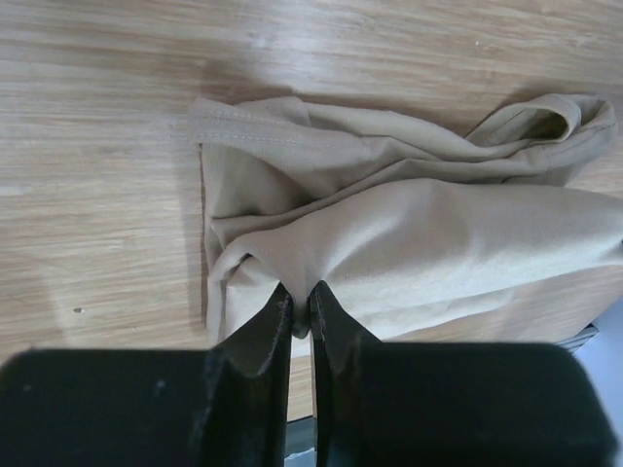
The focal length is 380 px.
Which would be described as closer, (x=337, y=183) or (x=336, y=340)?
(x=336, y=340)

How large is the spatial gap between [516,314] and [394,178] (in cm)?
35.8

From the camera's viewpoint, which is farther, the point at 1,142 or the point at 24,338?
the point at 24,338

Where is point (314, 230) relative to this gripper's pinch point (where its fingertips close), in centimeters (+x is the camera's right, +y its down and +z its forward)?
(0.4, -2.1, 1.4)

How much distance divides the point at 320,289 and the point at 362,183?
90 mm

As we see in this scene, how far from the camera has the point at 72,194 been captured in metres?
0.16

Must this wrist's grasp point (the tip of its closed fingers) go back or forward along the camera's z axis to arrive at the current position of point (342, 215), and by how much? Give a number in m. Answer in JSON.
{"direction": "forward", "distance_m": 0.023}

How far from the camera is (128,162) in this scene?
0.16 metres

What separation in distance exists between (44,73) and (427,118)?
6.72 inches

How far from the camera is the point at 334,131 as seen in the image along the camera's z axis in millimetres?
181

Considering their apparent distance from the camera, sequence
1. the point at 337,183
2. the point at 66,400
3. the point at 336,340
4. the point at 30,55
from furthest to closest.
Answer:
1. the point at 337,183
2. the point at 30,55
3. the point at 336,340
4. the point at 66,400

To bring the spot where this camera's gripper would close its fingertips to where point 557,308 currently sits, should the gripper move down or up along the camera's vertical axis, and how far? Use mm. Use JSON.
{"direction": "down", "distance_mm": 81}

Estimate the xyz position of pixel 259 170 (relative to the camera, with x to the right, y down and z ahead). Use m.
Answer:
(-0.025, -0.031, 0.183)

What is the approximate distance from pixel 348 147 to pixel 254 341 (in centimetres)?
12.4

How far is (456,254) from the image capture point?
181mm

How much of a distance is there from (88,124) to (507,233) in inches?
7.69

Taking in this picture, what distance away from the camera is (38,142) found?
0.476 ft

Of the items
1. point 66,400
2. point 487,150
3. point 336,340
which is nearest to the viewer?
point 66,400

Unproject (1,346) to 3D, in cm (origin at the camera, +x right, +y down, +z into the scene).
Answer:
(-17.3, 6.2, 21.1)

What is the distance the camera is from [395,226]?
0.18 metres

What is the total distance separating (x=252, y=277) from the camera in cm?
18.7

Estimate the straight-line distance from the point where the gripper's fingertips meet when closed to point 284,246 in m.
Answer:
0.02

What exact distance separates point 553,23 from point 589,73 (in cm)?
5.5

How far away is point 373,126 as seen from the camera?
7.43 inches

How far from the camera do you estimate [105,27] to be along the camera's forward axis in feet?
0.42

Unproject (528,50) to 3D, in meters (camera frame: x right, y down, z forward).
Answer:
(0.111, -0.096, 0.195)
